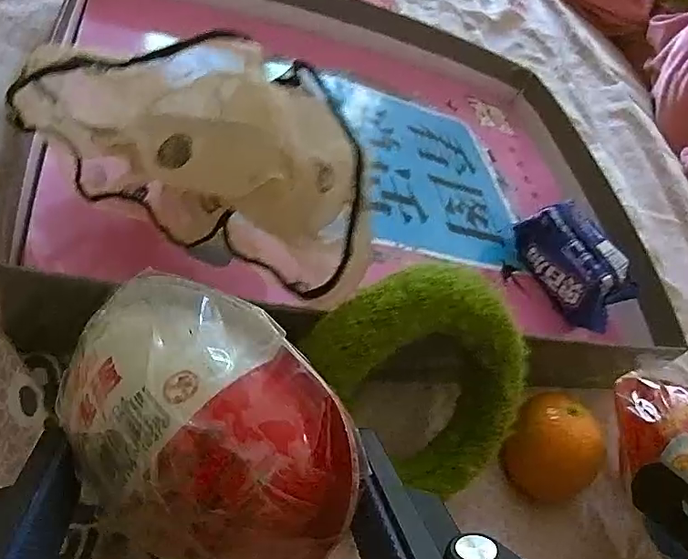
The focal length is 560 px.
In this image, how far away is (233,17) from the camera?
286mm

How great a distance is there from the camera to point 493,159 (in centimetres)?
32.0

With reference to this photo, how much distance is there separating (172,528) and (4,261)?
0.077m

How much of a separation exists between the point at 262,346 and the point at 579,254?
0.193 m

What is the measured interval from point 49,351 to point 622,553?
0.231 m

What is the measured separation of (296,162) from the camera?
0.125 meters

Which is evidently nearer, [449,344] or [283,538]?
[283,538]

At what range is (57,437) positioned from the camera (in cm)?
9.6

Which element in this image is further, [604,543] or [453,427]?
[604,543]

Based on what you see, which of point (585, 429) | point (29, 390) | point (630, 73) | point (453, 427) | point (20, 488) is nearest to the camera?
point (20, 488)

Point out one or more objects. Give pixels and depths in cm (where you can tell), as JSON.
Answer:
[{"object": "green fuzzy ring", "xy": [489, 353]}, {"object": "red-and-white wrapped toy egg", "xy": [215, 444], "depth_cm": 8.8}, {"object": "grey tray", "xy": [597, 191], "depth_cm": 32.3}]

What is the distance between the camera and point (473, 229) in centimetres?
26.6

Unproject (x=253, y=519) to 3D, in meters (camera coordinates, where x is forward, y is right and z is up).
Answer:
(0.089, -0.014, -0.041)

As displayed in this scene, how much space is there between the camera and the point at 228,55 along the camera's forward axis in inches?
4.59

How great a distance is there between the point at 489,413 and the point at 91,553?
11.5 cm

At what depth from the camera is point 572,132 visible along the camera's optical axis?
0.345m

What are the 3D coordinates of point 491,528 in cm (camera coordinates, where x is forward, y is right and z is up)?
(17.6, 5.4, -8.3)

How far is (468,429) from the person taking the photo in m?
0.162
